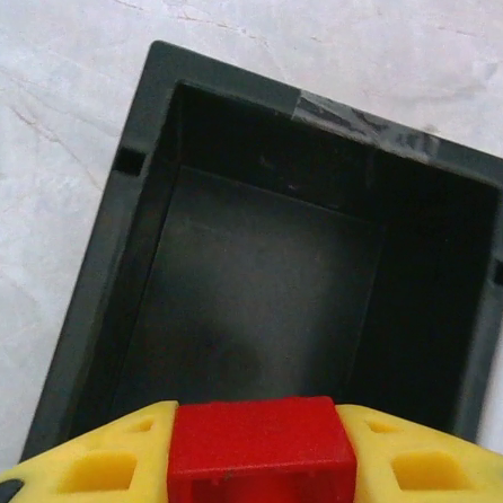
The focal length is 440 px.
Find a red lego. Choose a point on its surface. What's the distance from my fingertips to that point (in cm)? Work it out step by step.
Where the fingertips would meet: at (262, 430), depth ≈ 9.3 cm
Red lego: at (263, 456), depth ≈ 6.6 cm
Forward = object depth − fingertip depth = 6.6 − 9.3 = -2.7 cm
Right of the fingertips ≈ 0.0 cm
Down from the fingertips ≈ -0.6 cm
Straight-line distance = √(forward² + right² + down²) = √((-2.7)² + 0.0² + (-0.6)²) = 2.8 cm
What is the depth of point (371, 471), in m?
0.064
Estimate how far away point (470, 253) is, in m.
0.142
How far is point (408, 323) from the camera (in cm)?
16.7
